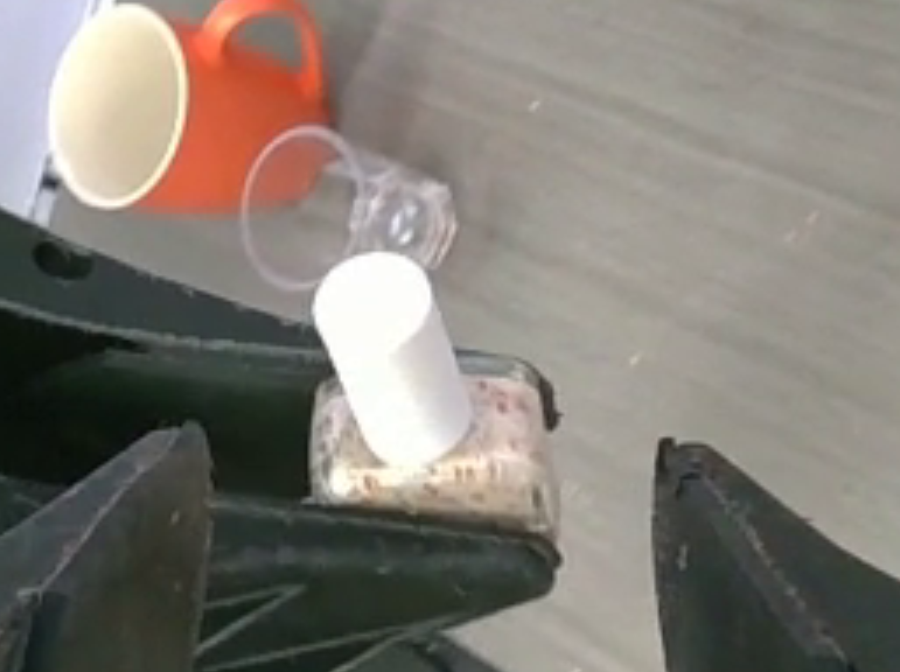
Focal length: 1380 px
If I'm looking into the lens and want the orange cup moved next to the white cap seen at [376, 309], do I move it to my left or right?
left
If the orange cup and the white cap seen at [376, 309] were each laid flat in a case, which would need the shorter case, the white cap seen at [376, 309] or the orange cup?
the white cap
Turned a quarter turn counterclockwise, would the white cap seen at [376, 309] sit above the orange cup in the picture?
yes
A list sorted from nearest to farthest from the camera puts the white cap seen at [376, 309] before the orange cup. Is that order wrong or correct?
correct
Should a claim that the white cap seen at [376, 309] takes up less space than the orange cup be corrected?
no
After mirroring the image left-to-right, which would appear higher, the orange cup or the white cap seen at [376, 309]?
the orange cup
